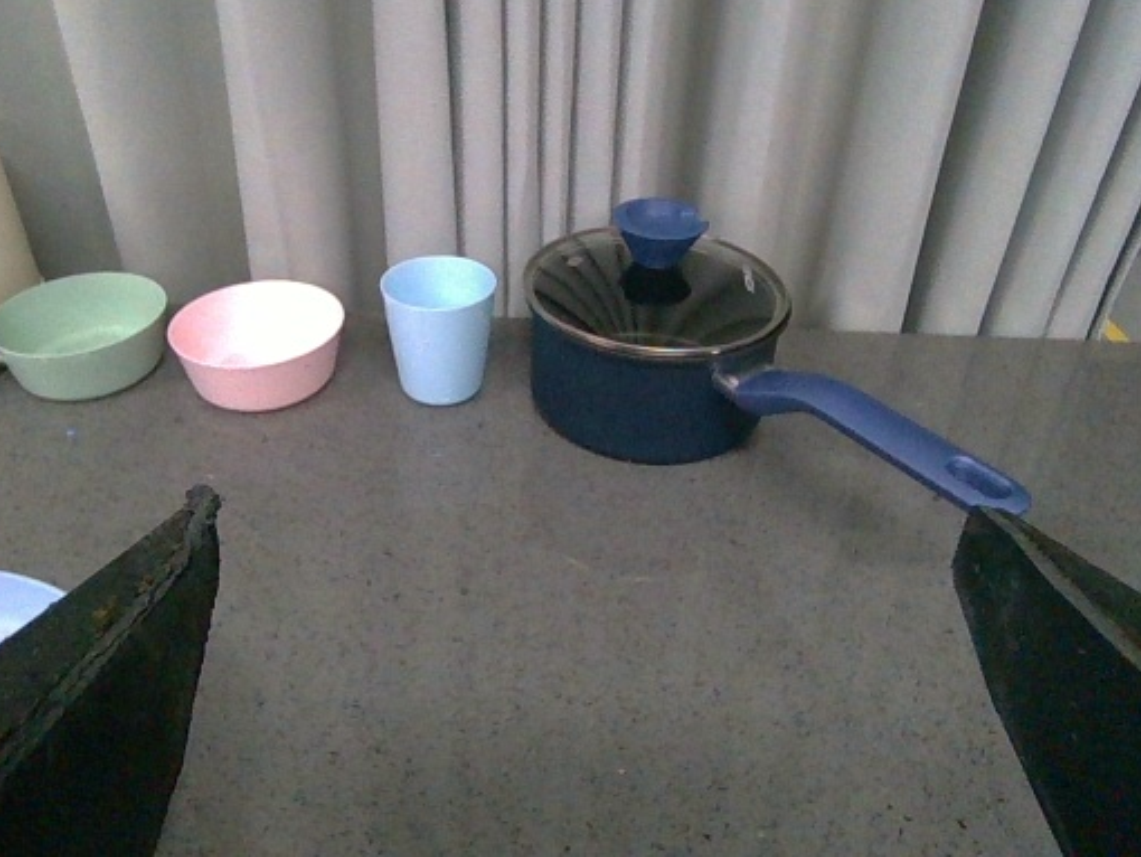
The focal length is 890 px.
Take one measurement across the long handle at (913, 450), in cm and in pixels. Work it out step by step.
Actual size ≈ 17.6 cm
Opposite edges: (719, 363), (1029, 502)
Size in pixels = √((1029 - 719)² + (502 - 363)²) = 340 px
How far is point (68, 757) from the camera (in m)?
0.072
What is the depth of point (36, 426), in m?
0.578
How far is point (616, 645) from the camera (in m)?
0.424
